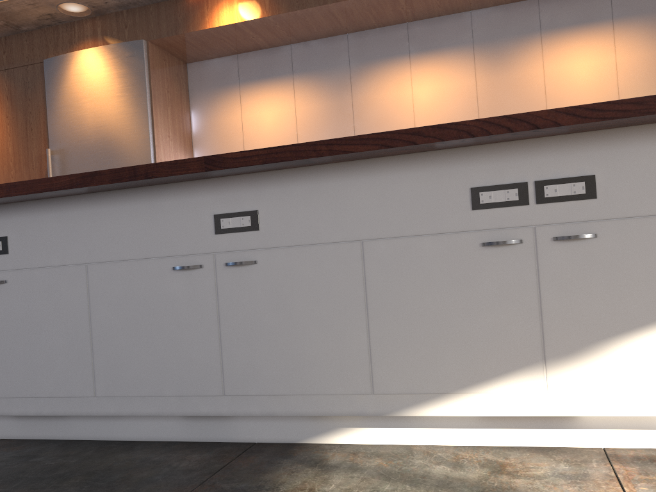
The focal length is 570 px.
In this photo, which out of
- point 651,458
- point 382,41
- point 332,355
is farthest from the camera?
point 382,41

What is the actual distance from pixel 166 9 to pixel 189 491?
3.92m

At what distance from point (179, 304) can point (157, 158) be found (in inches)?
110

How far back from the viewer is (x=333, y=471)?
1616 mm

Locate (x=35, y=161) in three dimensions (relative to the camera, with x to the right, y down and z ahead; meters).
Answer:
(-2.62, -0.81, 4.70)

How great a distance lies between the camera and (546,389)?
1.64 meters

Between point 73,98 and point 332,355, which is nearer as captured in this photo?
point 332,355

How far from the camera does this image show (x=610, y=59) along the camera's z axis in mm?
4029

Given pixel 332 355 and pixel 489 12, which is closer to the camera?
pixel 332 355

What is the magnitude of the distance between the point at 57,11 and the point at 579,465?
477cm

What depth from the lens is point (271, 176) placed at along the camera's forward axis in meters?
1.86

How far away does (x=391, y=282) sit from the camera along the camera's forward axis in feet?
5.76

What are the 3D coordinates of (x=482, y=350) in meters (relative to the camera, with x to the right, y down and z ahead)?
(0.39, 0.27, 1.68)

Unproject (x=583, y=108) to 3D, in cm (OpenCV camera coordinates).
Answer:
(61, -39, 149)

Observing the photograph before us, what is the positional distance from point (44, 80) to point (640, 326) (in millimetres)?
4842

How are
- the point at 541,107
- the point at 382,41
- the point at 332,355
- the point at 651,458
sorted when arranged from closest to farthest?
the point at 651,458
the point at 332,355
the point at 541,107
the point at 382,41

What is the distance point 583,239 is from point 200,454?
1368mm

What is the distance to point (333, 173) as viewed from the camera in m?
1.80

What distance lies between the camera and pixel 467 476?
151cm

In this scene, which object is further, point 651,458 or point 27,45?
point 27,45

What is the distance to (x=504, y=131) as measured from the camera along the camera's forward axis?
1.55 metres

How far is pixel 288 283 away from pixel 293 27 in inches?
123

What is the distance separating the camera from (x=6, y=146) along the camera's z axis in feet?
15.7
